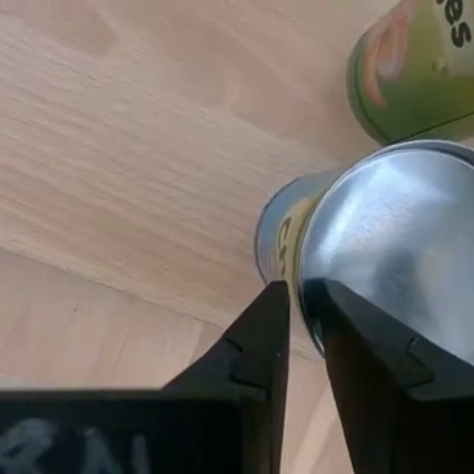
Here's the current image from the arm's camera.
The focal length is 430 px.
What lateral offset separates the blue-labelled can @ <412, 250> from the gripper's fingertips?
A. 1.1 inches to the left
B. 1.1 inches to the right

B. 1.1 inches to the right

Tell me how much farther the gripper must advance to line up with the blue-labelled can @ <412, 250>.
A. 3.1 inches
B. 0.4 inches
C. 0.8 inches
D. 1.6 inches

B. 0.4 inches

